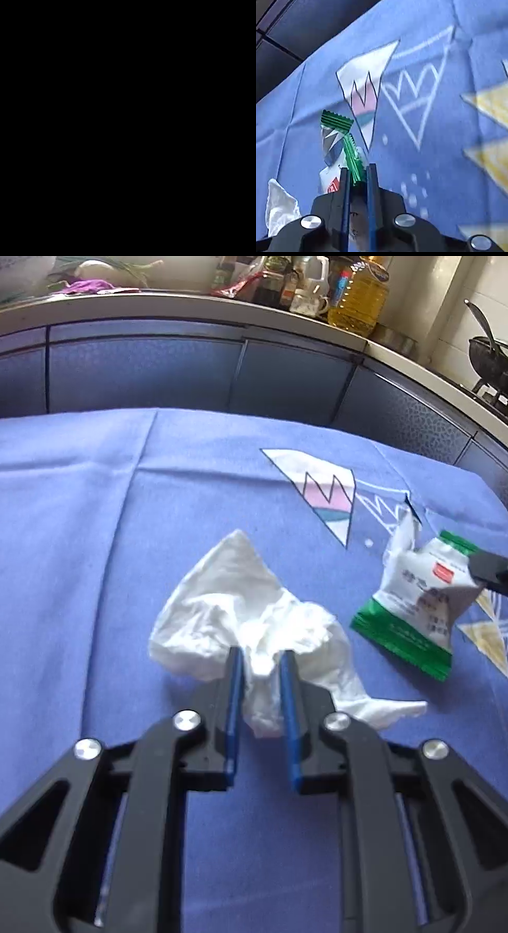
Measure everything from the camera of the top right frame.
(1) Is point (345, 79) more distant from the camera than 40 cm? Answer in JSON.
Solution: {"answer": false}
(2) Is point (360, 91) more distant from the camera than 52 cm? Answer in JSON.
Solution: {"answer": false}
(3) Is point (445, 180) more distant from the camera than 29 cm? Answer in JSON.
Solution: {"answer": false}
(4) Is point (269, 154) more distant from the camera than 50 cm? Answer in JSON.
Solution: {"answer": false}
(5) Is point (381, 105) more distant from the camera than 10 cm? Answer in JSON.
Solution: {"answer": true}
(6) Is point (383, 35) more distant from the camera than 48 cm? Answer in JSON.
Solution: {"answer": false}
